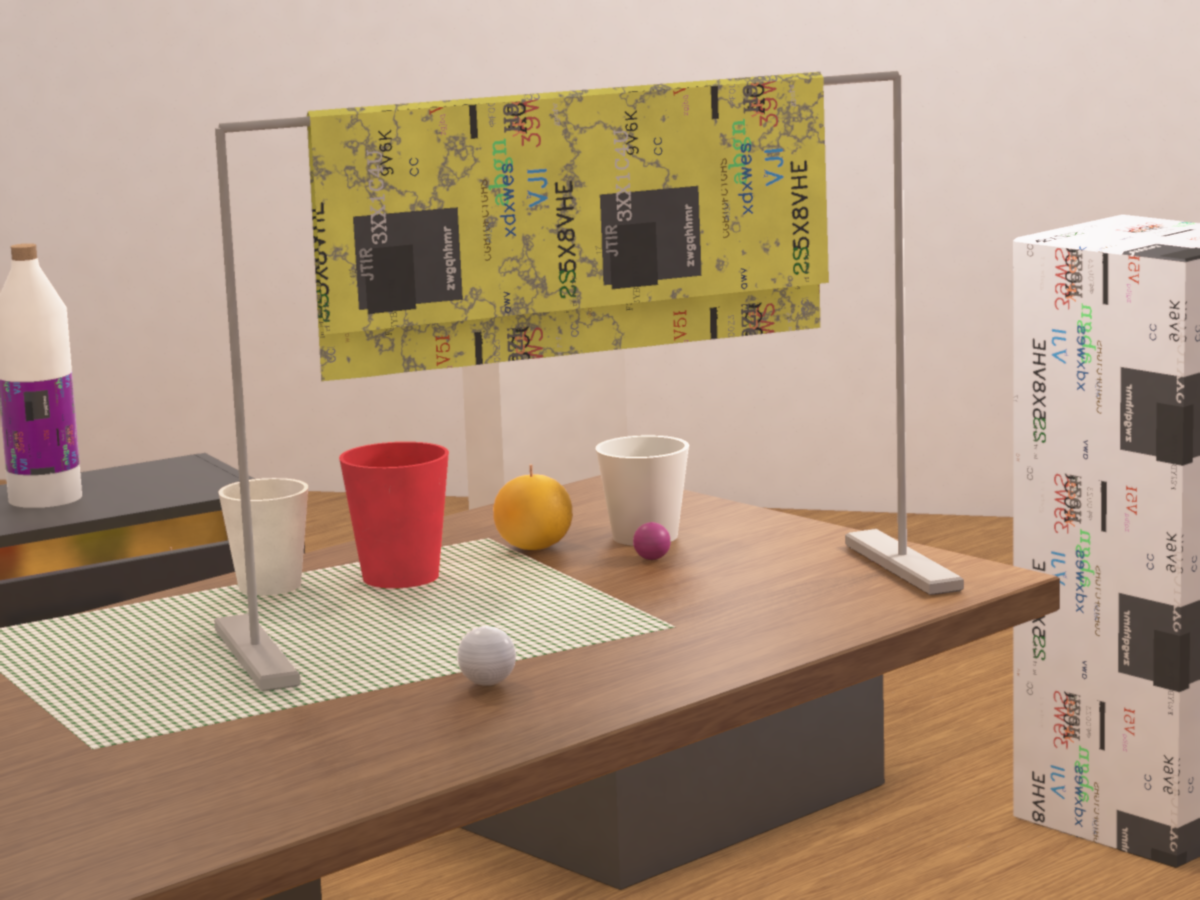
Input: Estimate the real-world distance between the ball @ column 486, row 656 and the cup @ column 397, row 510. I need it in metres. Tell me briefly.
Output: 0.28 m
Input: Are the camera and the cup @ column 397, row 510 separated by more than 1 m?
Output: yes
Input: Work out which of the spot at pixel column 716, row 123 and the spot at pixel column 949, row 285 is closer to the camera. Tell me briefly.
Output: That's the spot at pixel column 716, row 123.
Input: For this photo, is the ball @ column 486, row 656 or the spot at pixel column 984, row 190 closer to the camera? Tell me briefly.
Output: The ball @ column 486, row 656 is closer.
Input: I'm trying to figure out if the spot at pixel column 418, row 95 or the spot at pixel column 298, row 532 is closer to the camera. Which? Tell me briefly.
Output: That would be the spot at pixel column 298, row 532.
Input: How far is the spot at pixel column 405, row 557 from where the picture was taken in metres? Tell me briefly.
Output: It's roughly 2.25 m from the lens.
Input: What depth would a depth sensor at the camera report for the spot at pixel column 395, row 145 in metres? Tell me briefly.
Output: Around 2.04 m.
